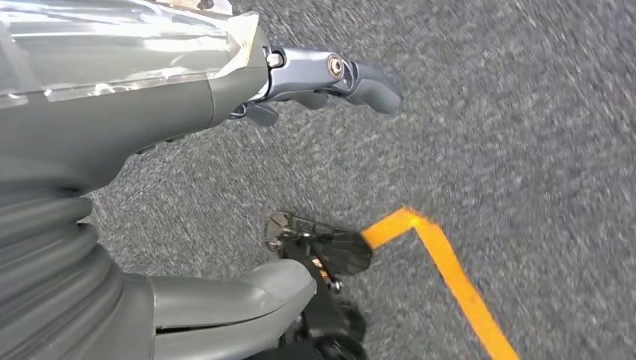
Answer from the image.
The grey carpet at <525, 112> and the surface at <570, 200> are 105 mm apart.
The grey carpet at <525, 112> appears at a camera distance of 339 mm.
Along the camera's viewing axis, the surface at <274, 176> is 432 mm out.
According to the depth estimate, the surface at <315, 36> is 383 mm from the camera.
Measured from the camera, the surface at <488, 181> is 359 mm away.
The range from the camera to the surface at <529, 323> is 375 mm.
